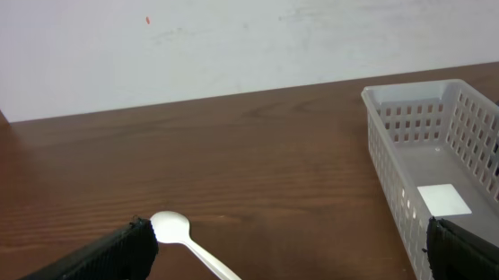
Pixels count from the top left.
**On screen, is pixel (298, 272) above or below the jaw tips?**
In the image, pixel (298, 272) is below the jaw tips.

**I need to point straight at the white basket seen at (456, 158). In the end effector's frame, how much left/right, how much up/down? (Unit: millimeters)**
The in-plane displacement from the gripper axis to the white basket seen at (456, 158) amounts to 213 millimeters right and 118 millimeters down.

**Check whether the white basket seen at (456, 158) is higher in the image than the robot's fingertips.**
Yes.

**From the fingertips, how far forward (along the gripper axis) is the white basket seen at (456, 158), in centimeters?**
I'd say 24.3 centimeters.

